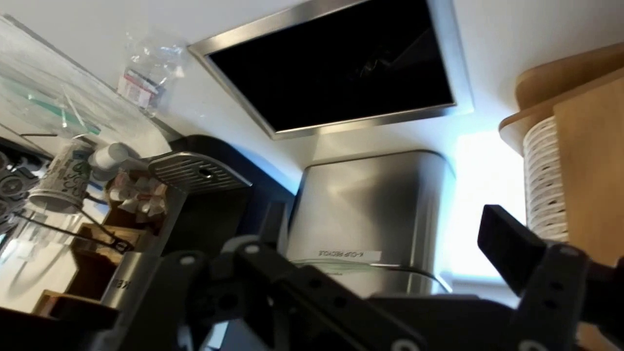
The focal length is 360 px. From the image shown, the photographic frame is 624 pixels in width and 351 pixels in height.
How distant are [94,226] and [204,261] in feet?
2.37

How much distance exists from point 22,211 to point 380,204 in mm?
833

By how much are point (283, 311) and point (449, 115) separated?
14.60 inches

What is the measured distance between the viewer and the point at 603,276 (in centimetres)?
11.1

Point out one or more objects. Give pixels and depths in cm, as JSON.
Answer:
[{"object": "steel bin", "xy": [351, 210], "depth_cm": 48.8}]

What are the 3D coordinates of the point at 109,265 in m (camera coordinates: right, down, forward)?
(-0.410, 0.177, 0.717)

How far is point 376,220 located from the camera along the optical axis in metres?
0.46

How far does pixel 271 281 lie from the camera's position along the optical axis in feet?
0.31

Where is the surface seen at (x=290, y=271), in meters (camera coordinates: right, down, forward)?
(-0.006, 0.026, 0.097)

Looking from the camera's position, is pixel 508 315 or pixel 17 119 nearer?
pixel 508 315

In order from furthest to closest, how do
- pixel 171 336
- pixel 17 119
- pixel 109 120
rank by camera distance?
pixel 17 119 → pixel 109 120 → pixel 171 336

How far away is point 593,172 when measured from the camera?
274mm

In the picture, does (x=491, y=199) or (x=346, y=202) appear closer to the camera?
(x=346, y=202)

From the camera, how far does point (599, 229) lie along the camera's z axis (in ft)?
0.83

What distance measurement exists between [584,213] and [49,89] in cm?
69.5

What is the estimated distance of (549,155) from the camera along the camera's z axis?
0.32 m

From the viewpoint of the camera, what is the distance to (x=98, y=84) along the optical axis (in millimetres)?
511

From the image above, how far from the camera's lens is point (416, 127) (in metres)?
0.45
